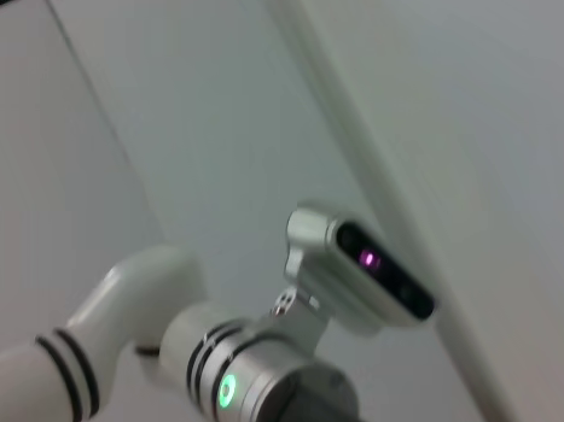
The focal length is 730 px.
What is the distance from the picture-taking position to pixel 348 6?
98.1 cm

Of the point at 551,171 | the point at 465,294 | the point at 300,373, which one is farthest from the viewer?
the point at 465,294

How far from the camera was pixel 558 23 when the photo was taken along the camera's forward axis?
60.5 centimetres

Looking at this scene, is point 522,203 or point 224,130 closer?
point 522,203

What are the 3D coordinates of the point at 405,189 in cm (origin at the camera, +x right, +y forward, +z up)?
(18.7, 110.5, 3.2)

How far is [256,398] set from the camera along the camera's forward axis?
34.4cm

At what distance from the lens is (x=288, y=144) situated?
129.1 centimetres

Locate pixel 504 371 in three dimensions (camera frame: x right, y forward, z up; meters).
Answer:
(0.328, 1.080, -0.238)

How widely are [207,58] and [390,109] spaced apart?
43.5 centimetres

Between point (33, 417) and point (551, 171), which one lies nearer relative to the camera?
point (33, 417)

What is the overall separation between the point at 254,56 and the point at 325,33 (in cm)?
21.7

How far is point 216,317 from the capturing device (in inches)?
16.36

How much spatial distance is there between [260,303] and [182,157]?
0.299 m

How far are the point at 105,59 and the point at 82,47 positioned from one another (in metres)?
0.049

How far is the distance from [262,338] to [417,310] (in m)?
0.087

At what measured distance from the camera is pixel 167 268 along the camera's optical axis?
453 millimetres

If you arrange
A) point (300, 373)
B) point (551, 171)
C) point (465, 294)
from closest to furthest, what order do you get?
point (300, 373), point (551, 171), point (465, 294)

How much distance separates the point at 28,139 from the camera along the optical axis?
1.369 metres

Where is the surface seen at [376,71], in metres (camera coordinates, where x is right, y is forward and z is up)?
(0.129, 0.997, 0.192)

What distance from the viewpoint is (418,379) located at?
1269 mm

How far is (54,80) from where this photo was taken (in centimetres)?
136.2

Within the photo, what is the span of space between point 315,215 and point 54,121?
108.4cm
